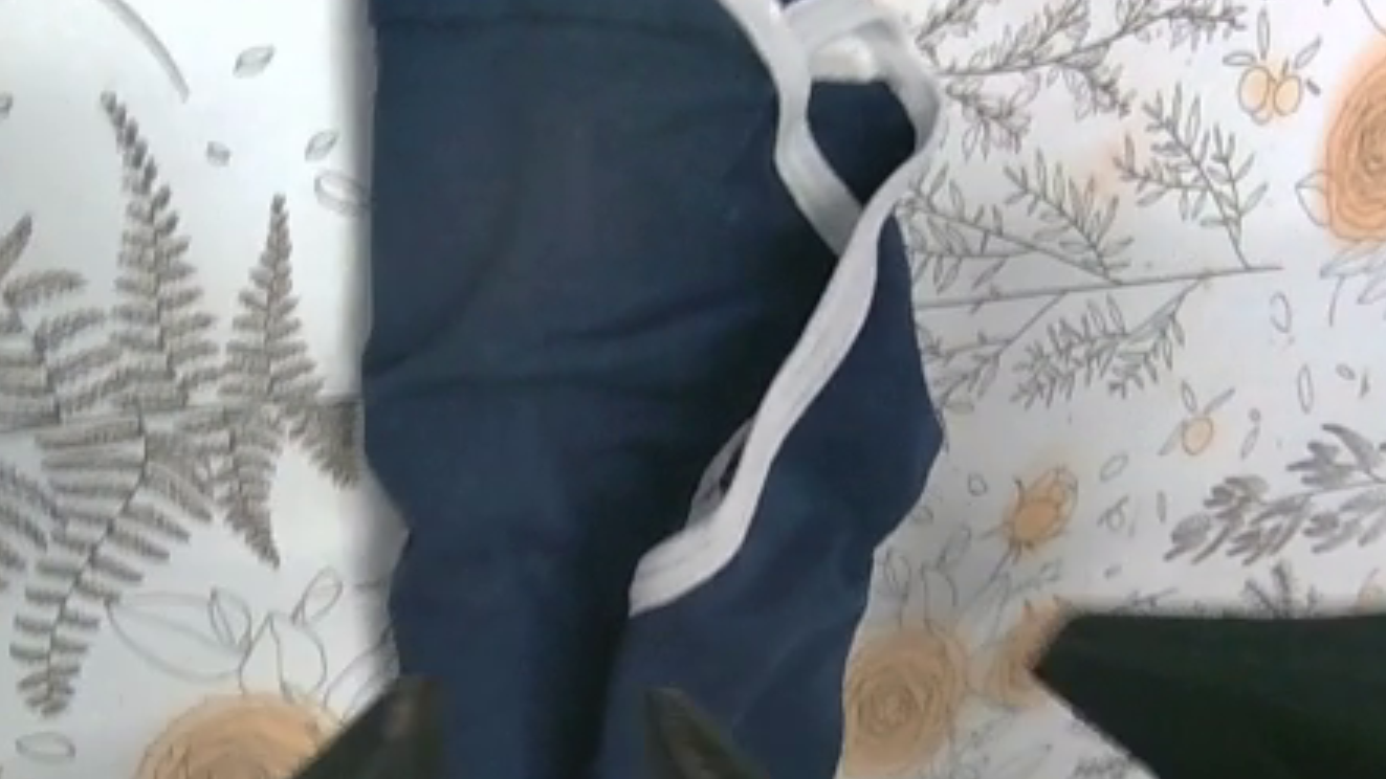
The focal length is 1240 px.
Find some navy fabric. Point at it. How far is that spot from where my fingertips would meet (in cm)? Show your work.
Where the fingertips would meet: at (532, 716), depth ≈ 14.9 cm
Navy fabric: at (601, 271), depth ≈ 20.0 cm
Ahead = object depth − fingertip depth = 20.0 − 14.9 = 5.1 cm
Right of the fingertips ≈ 1.1 cm
Down from the fingertips ≈ -6.6 cm
Distance = √(ahead² + right² + down²) = √(5.1² + 1.1² + (-6.6)²) = 8.4 cm
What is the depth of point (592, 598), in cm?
21.7
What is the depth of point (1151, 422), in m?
0.282
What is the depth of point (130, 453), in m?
0.197
